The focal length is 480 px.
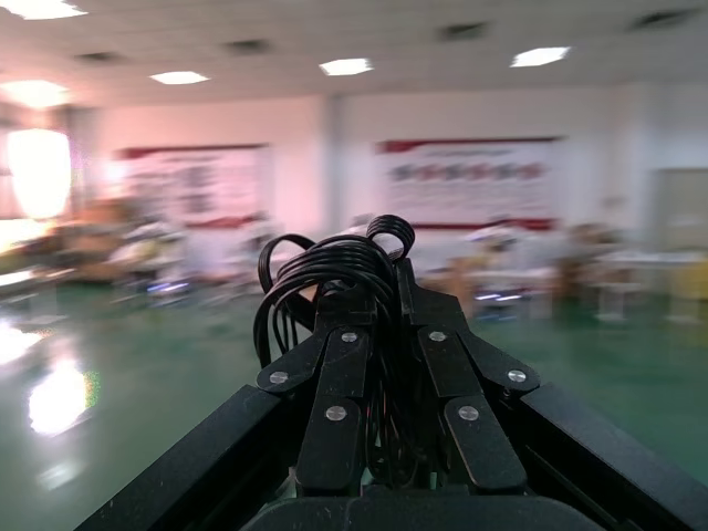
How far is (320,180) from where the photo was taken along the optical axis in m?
6.186

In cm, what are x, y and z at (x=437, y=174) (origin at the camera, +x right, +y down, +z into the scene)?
(103.0, -112.7, 596.9)

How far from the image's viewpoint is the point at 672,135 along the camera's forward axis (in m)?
5.499

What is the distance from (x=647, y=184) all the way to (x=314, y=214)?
3970 mm

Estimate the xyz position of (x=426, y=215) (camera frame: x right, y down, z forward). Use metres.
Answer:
(0.900, -0.626, 6.016)

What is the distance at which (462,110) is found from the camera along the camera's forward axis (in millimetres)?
5878

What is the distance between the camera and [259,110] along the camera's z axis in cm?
624.4

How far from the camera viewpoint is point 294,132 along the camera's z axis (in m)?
6.201

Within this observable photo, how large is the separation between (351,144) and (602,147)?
298.4 cm

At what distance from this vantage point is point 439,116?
19.443 feet

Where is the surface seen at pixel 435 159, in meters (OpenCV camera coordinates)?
(1.002, -1.303, 5.966)

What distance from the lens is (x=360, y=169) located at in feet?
20.047

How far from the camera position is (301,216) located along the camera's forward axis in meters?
6.234

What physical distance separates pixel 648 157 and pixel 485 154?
1.845m

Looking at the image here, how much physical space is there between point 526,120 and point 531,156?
43.9 centimetres

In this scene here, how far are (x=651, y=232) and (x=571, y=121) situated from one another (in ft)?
5.251

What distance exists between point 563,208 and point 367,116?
2.630 meters

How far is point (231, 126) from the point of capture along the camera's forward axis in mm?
6296
